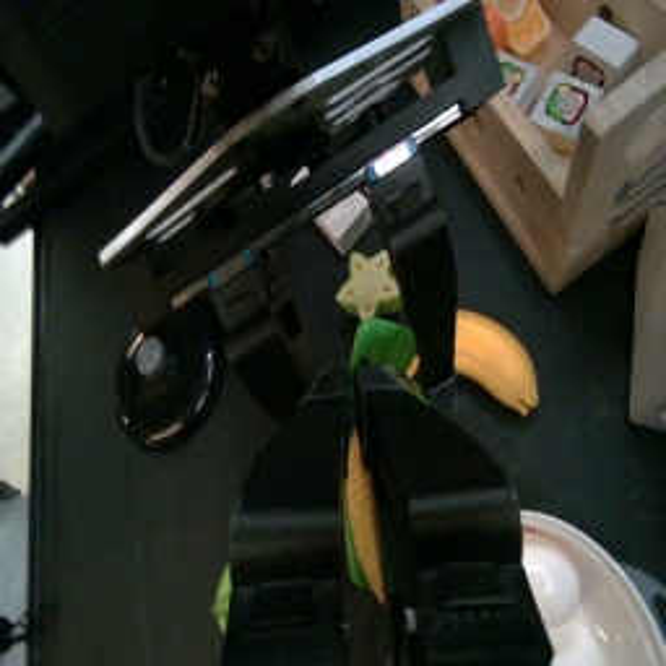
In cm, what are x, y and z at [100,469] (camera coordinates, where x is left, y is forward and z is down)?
(23.0, 40.2, 10.1)

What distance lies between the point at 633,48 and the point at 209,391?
0.41m

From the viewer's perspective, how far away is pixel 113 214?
1.673 feet

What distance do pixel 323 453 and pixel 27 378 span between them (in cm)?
52.2

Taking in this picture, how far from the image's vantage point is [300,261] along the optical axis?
0.40m

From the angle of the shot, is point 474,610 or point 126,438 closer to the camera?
point 474,610

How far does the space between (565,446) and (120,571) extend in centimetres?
37.7

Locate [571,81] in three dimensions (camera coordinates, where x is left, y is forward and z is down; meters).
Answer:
(-0.197, 0.334, -0.156)

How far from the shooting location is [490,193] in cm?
35.7

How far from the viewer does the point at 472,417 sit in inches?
12.30

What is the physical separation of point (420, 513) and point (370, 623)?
254mm

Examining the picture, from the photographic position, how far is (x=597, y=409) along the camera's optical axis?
0.29m

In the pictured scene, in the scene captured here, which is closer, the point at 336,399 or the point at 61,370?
the point at 336,399

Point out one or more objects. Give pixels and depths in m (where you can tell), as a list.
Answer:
- cob (362, 534)
- banana (487, 365): 0.294 m

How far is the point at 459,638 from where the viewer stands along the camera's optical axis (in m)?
0.07

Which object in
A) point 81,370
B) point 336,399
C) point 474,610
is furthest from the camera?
point 81,370

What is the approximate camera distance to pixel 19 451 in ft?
1.45

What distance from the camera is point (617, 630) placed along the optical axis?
0.23m
